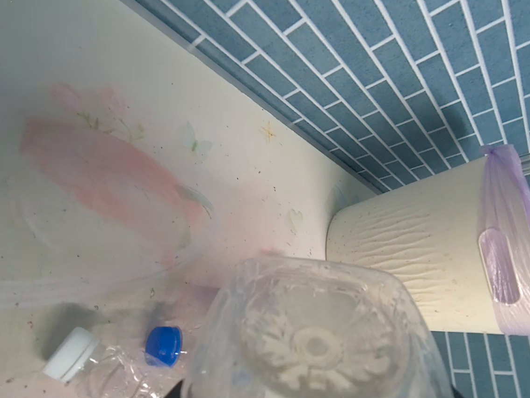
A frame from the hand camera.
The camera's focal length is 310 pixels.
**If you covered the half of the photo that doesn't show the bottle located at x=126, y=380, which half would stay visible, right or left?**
Left

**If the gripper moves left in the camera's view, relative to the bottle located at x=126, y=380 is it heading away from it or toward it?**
Toward it

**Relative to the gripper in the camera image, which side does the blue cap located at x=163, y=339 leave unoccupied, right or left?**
Right

